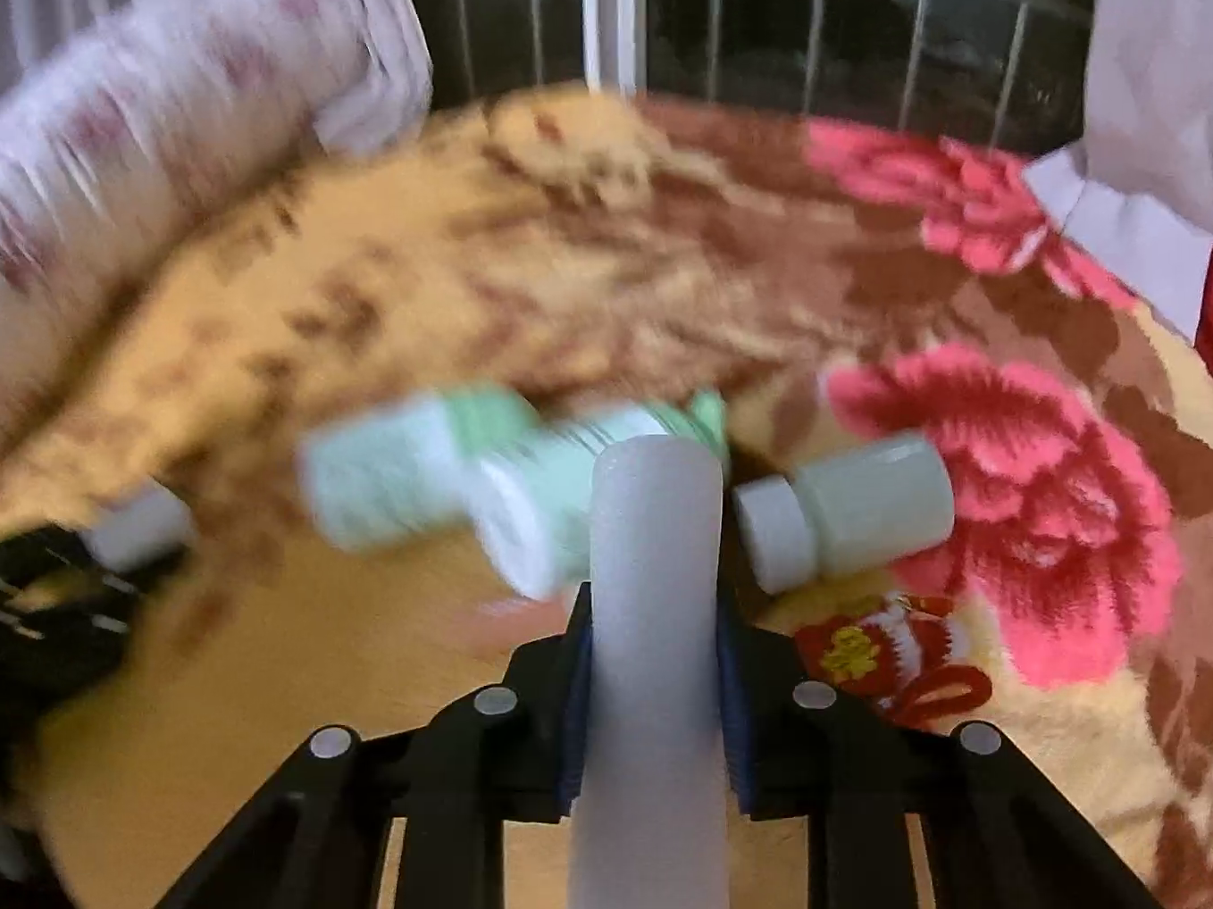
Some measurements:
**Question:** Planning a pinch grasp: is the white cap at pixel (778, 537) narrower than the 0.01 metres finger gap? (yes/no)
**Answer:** no

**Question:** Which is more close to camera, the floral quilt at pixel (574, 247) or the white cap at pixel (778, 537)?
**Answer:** white cap

